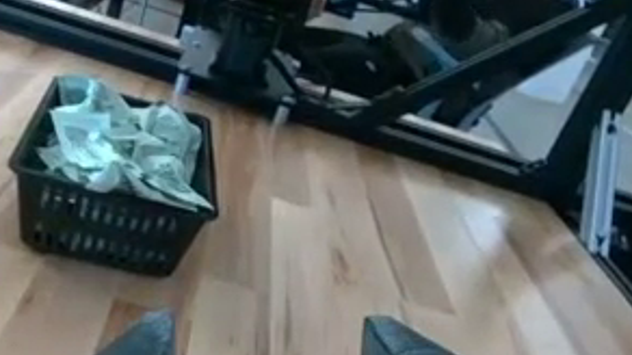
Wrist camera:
(1) Which of the two, the spot at pixel x=27, y=57 or the spot at pixel x=412, y=338, is further from the camera? Tell me briefly.
Solution: The spot at pixel x=27, y=57 lies farther out.
(2) Does the spot at pixel x=330, y=152 lie beyond 200cm of the camera? True or false?
Solution: False
(3) am i right that the spot at pixel x=375, y=245 is further from camera than the spot at pixel x=349, y=349
True or false?
Solution: True
(4) The spot at pixel x=187, y=295: less than 90cm from camera? True or false?
Solution: True
